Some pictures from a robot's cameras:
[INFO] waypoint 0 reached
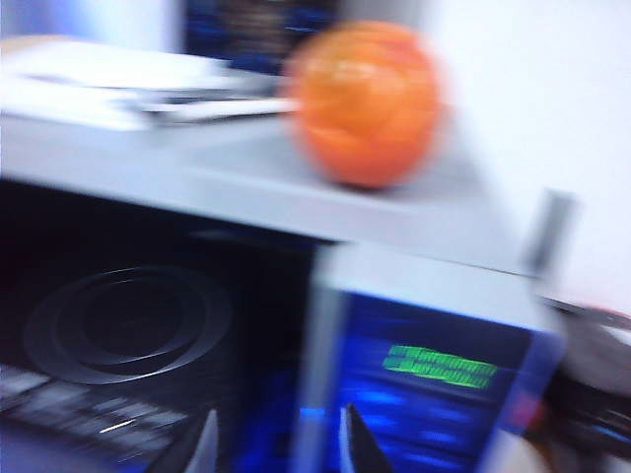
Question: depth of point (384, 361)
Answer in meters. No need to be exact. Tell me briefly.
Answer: 0.17 m or so.

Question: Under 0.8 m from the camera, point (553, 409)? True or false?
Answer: True.

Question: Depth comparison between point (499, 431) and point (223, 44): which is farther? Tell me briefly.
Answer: Point (223, 44) is farther.

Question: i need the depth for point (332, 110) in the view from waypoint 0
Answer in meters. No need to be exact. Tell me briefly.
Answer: 0.20 m.

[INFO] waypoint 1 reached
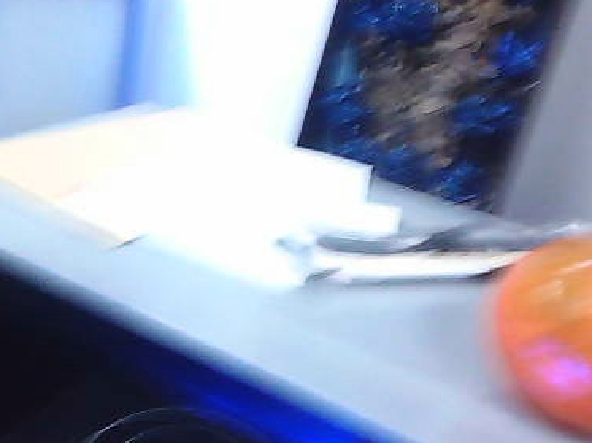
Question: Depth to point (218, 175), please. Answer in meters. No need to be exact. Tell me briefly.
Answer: It's 0.47 m away.

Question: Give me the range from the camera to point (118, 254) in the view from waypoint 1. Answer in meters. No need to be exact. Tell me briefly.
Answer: 0.35 m, roughly.

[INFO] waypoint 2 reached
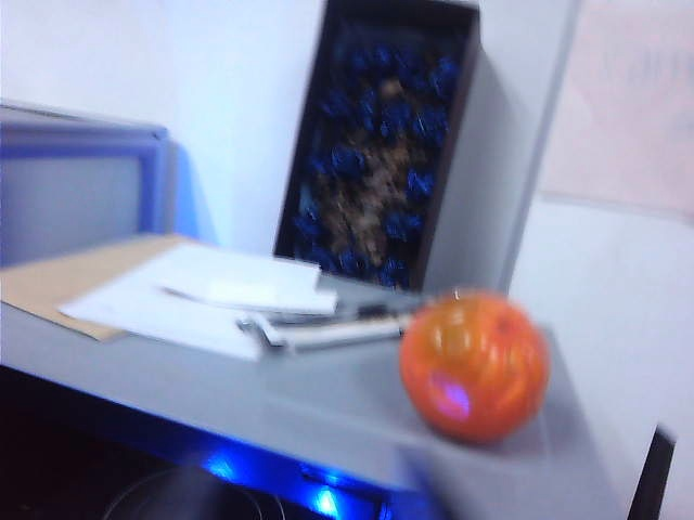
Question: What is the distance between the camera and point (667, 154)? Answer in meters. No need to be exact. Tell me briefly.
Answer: The depth is 0.52 m.

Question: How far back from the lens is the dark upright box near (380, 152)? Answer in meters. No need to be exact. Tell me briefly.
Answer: It's about 0.71 m away.

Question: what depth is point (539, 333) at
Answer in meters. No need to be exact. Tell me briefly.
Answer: 0.25 m, roughly.

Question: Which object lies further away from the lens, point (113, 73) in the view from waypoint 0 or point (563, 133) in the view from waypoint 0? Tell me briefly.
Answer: That would be point (563, 133) in the view from waypoint 0.

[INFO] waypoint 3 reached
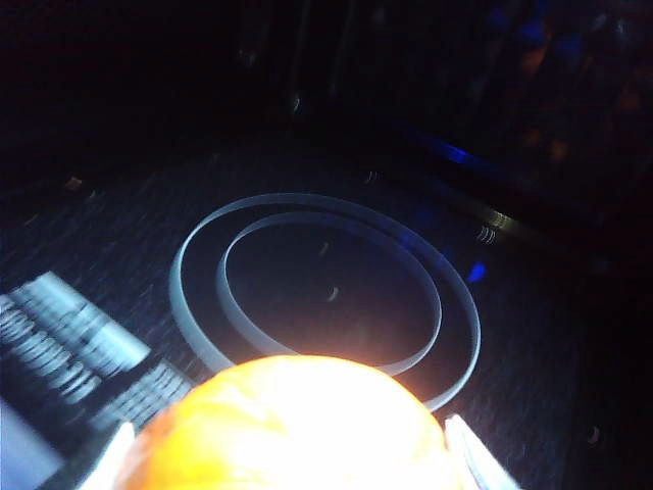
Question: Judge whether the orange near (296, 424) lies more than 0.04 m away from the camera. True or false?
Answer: True.

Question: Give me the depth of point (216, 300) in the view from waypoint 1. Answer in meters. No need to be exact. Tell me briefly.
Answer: Its depth is about 0.34 m.

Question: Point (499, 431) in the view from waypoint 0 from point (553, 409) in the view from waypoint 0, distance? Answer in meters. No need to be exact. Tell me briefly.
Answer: roughly 0.25 m

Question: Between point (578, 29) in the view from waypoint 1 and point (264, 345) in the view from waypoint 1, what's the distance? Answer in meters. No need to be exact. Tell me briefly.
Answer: About 0.59 m, straight-line.

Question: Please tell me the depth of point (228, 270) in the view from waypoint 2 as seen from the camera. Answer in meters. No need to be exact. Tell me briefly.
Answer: Somewhere near 0.46 m.

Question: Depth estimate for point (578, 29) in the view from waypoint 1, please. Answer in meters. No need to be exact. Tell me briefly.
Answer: The camera is 0.76 m from point (578, 29) in the view from waypoint 1.

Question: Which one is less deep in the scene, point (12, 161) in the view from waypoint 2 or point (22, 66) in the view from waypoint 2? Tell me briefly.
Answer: Looks like point (12, 161) in the view from waypoint 2.

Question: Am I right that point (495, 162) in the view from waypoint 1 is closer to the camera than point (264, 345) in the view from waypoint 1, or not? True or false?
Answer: False.

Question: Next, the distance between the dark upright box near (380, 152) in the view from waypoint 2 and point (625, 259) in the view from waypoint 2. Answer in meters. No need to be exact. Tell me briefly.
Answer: Looks like 0.34 m.

